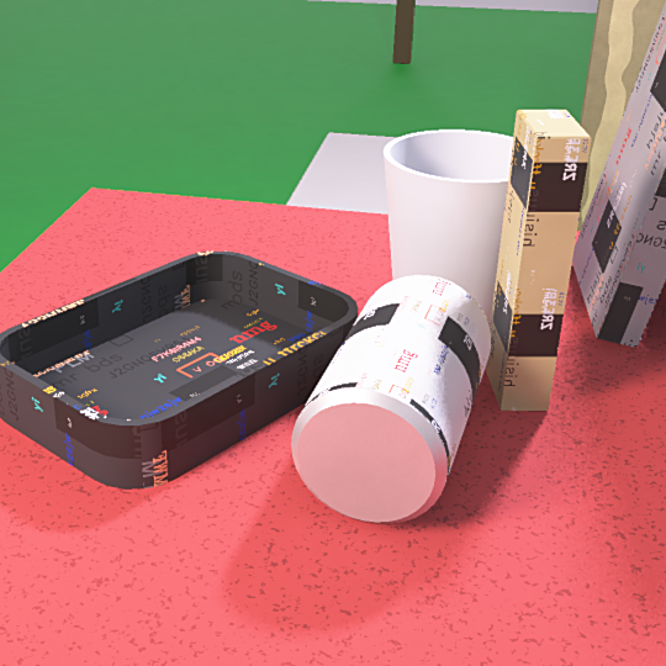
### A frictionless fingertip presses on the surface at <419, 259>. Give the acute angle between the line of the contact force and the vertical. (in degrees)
83

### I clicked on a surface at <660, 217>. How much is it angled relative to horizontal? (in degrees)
90

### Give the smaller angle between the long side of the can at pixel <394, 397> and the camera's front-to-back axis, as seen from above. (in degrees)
15

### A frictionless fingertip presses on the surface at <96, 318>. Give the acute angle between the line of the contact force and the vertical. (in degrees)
90

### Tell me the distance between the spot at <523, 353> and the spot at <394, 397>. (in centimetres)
12

